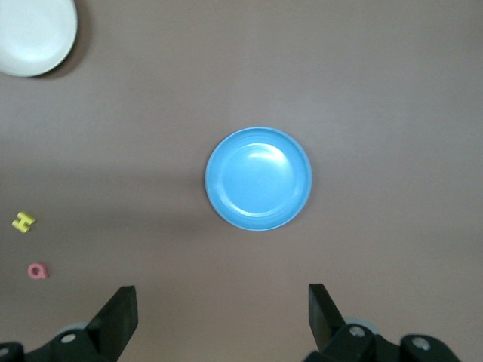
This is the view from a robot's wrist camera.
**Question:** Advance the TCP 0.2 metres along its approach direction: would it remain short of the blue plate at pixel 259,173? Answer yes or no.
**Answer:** Yes

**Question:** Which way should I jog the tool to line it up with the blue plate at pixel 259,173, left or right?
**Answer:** right

